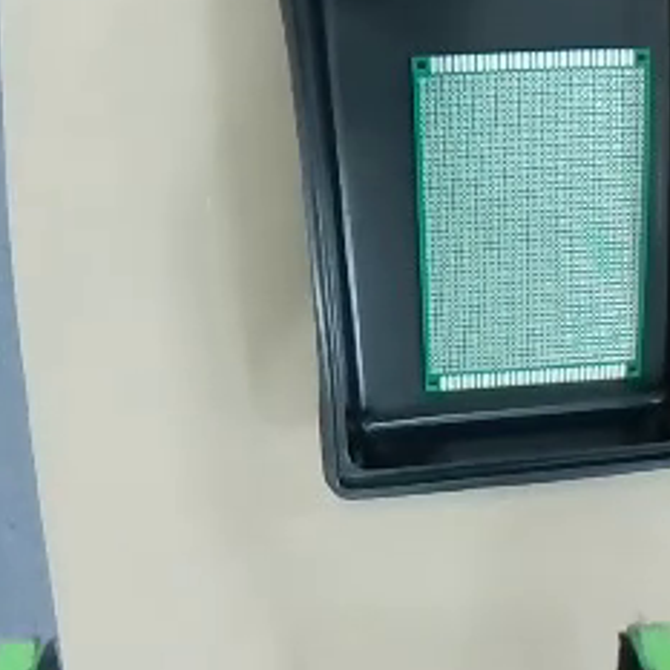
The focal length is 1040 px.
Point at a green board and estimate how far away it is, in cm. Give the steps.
Position in the image: (533, 142)
Edges: (418, 223), (648, 215)
Apparent span = sqrt((648 - 418)^2 + (223 - 215)^2) = 230 px
Real span: about 8.1 cm
Depth = focal length * real span / apparent span = 1040 * 8.1 / 230 = 36.6 cm
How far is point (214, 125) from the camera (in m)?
0.339
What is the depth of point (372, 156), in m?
0.340
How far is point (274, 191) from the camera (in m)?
0.348
